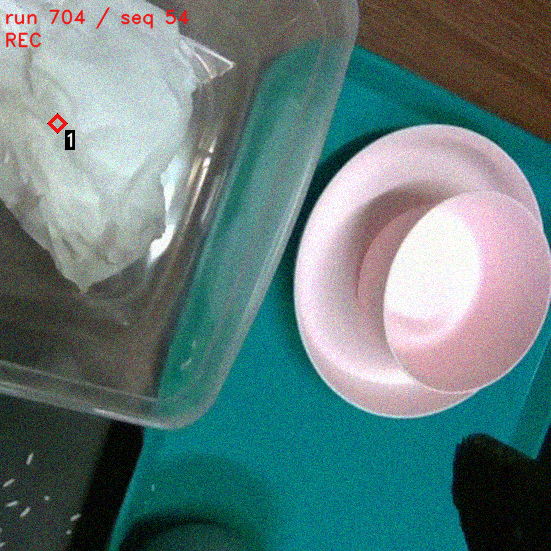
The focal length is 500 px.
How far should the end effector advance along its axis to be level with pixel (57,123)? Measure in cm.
15.6 cm.
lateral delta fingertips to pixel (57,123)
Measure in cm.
Left: 7.1 cm.
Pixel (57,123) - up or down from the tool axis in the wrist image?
Up.
